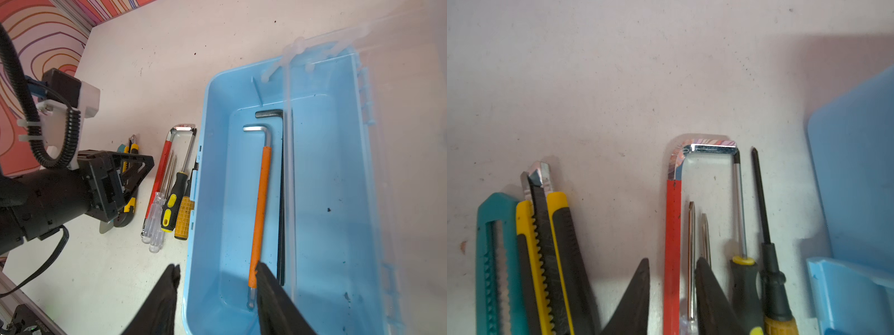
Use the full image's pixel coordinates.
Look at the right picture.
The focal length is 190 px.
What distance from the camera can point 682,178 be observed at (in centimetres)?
14.1

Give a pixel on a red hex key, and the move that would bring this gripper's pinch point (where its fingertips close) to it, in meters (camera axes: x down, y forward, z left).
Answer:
(672, 232), offset (-0.008, 0.035, -0.002)

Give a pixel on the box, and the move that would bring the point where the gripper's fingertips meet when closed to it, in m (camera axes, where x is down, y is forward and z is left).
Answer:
[880,174], offset (-0.046, 0.006, -0.114)

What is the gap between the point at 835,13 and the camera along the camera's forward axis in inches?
6.75

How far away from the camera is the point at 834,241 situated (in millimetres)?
137

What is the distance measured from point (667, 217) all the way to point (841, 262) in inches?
4.54

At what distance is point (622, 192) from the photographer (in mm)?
137

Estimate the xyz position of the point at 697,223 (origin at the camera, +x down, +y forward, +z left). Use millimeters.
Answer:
(38, 138, -20)

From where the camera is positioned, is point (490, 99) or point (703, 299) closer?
point (703, 299)

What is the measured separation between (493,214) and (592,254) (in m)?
0.066

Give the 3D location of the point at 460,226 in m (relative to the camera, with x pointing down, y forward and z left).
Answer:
(0.037, 0.127, 0.141)

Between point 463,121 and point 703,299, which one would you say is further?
point 463,121

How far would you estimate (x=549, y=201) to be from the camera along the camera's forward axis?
121 millimetres

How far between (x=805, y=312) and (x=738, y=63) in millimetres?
186

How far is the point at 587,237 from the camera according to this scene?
0.131 m

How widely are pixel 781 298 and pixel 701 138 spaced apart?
4.47 inches

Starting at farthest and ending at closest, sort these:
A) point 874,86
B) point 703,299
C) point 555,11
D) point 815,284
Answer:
1. point 555,11
2. point 815,284
3. point 874,86
4. point 703,299

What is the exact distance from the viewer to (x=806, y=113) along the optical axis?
0.512ft

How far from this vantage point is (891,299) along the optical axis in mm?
96
